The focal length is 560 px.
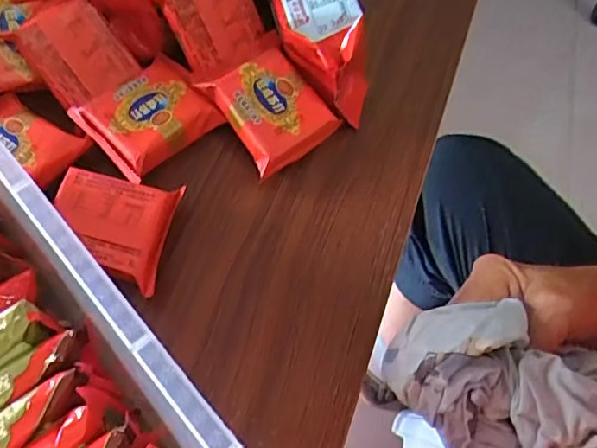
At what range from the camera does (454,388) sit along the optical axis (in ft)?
0.920

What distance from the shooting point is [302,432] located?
0.295 m

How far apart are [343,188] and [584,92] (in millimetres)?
853

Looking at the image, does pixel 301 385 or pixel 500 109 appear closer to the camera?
pixel 301 385

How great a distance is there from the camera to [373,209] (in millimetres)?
362

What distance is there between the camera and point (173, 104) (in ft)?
1.195

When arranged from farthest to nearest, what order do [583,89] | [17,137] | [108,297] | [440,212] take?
[583,89], [440,212], [17,137], [108,297]

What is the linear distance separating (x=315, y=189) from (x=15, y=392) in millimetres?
205

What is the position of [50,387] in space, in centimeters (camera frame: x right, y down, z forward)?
(-10.4, 6.8, 23.0)

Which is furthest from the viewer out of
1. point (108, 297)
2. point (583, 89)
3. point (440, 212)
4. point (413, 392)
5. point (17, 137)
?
point (583, 89)

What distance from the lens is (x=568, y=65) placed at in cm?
106.6

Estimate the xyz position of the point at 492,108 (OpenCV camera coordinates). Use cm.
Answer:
(35.5, -21.1, 104.1)

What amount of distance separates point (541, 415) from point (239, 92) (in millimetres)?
247

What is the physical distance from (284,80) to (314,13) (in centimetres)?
4.6

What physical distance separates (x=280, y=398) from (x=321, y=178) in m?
0.140

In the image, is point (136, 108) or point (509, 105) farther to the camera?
point (509, 105)

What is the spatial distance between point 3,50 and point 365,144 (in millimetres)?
244

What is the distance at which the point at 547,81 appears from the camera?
3.478 ft

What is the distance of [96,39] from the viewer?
0.360 meters

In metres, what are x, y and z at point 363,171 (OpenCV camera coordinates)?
(0.042, -0.034, 0.370)

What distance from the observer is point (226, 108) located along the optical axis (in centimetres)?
36.2

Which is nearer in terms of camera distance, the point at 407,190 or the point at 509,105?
the point at 407,190

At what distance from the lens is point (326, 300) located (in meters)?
0.337
